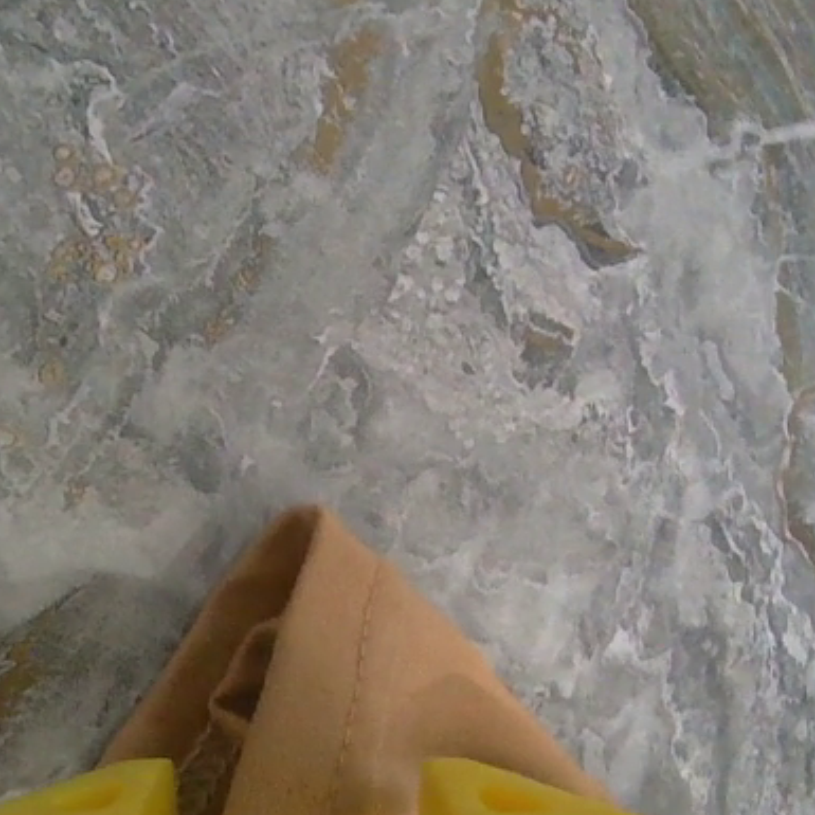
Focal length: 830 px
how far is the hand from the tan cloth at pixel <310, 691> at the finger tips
approx. 0.5 inches
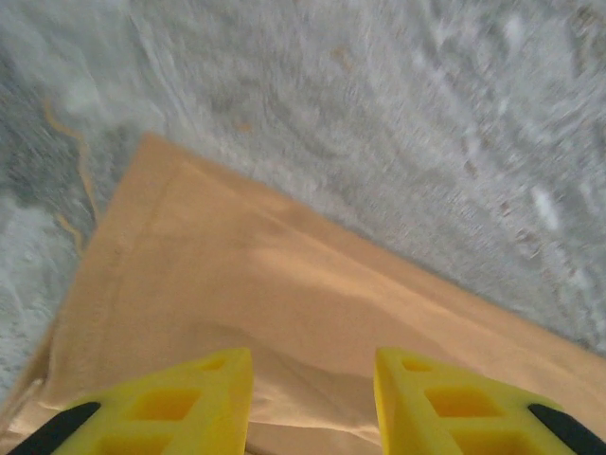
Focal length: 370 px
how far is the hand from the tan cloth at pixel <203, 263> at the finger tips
approx. 3.6 inches
